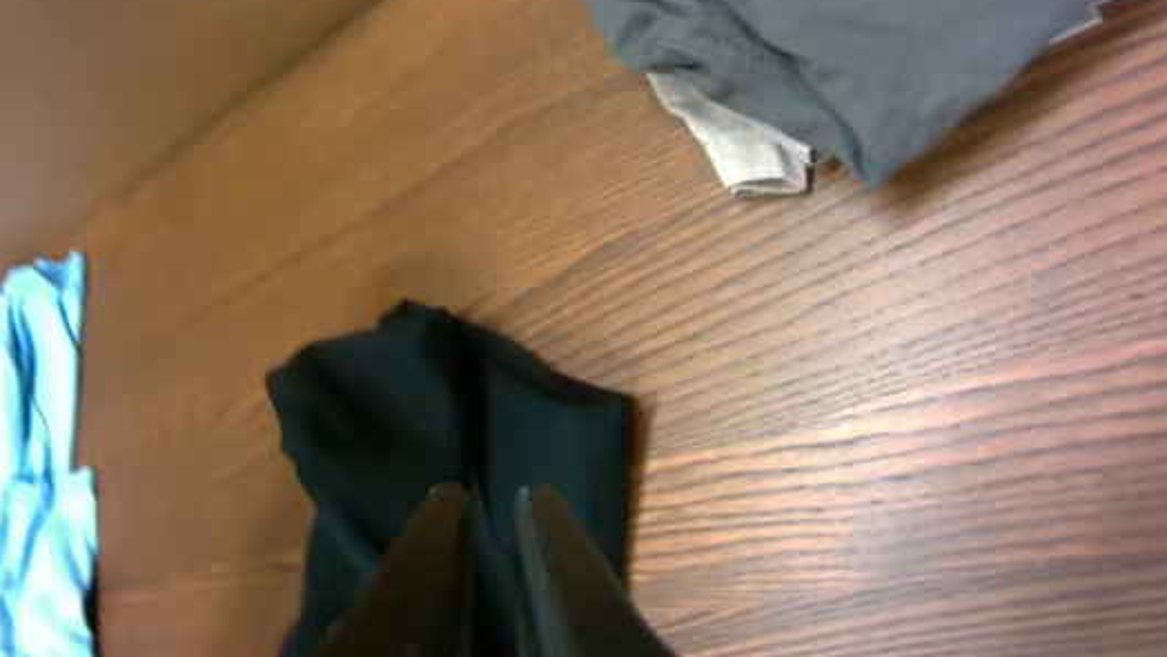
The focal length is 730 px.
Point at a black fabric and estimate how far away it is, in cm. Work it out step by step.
Location: (419, 406)
Endpoints: (302, 482), (630, 479)
Size in pixels = √((630 - 302)² + (482 - 479)²) = 328 px
Physical size ≈ 17.9 cm
Depth = focal length × physical size / size in pixels = 730 × 17.9 / 328 = 39.8 cm
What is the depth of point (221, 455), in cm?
56.6
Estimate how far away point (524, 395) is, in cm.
38.6
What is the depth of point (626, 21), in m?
0.344
